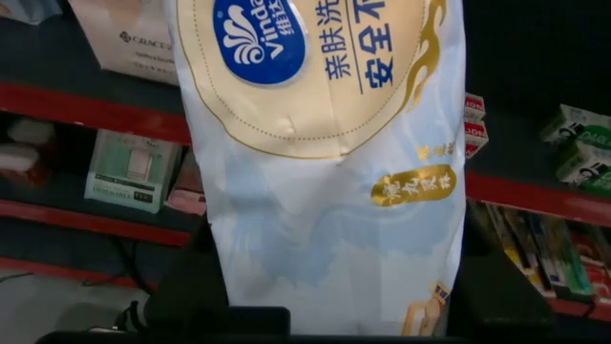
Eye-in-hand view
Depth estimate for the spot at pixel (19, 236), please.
102.8 cm.

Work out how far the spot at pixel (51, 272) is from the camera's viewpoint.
101.8 cm.

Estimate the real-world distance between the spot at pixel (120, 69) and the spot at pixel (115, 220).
46.0 cm.

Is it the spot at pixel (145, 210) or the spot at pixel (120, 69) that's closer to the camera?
The spot at pixel (120, 69).

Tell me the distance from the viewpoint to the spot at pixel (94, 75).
41.5 cm.

